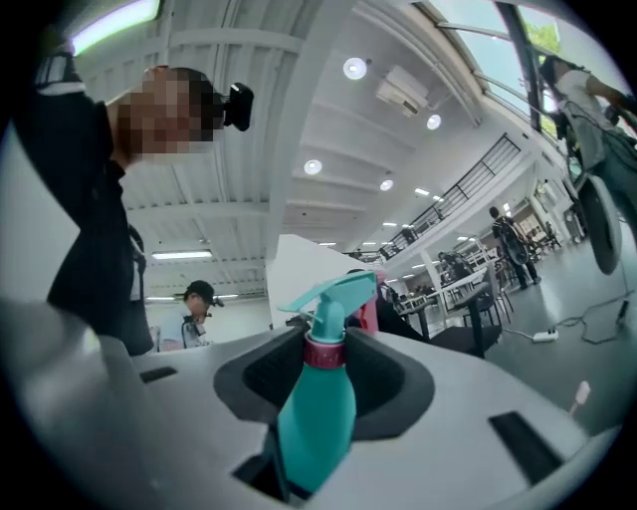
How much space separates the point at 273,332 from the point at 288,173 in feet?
5.84

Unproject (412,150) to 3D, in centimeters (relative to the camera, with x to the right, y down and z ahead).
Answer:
(321.8, -381.4, 441.3)

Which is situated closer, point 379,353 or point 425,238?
point 379,353

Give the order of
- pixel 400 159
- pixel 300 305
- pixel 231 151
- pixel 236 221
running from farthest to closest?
1. pixel 400 159
2. pixel 236 221
3. pixel 231 151
4. pixel 300 305

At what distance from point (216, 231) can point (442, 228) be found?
6.03 metres

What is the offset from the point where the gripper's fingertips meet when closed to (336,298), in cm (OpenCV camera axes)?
(1.6, -2.1, 0.1)

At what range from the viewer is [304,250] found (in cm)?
422.4

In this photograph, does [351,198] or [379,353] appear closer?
[379,353]

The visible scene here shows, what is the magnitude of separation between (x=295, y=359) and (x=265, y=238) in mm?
3074

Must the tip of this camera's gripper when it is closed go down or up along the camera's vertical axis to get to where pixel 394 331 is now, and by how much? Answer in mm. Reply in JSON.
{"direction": "down", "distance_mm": 313}

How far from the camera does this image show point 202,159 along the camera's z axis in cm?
123.9

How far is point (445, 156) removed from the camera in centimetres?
361.6

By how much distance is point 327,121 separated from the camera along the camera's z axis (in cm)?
326.1

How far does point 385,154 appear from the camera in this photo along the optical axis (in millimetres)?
4515

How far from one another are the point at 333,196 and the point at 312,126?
2.70 meters

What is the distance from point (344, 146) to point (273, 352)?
528.3cm

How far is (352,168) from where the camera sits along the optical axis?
4.82 m

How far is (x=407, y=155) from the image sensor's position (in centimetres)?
460.6

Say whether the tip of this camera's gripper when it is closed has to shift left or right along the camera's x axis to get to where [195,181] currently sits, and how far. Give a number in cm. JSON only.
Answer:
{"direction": "left", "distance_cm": 161.9}

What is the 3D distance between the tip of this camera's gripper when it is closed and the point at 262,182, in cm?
211.0

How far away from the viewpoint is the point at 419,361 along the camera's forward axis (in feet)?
0.17

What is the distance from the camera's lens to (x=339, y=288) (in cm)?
10.9

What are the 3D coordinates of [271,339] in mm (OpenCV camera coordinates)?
(-31, 48, 76)

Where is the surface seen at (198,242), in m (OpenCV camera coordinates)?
(-2.370, -0.226, 2.325)

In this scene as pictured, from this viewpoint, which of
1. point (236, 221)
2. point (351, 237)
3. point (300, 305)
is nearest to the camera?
point (300, 305)

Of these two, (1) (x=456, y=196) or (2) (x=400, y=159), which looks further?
(2) (x=400, y=159)

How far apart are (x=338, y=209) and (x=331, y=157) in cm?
213.2
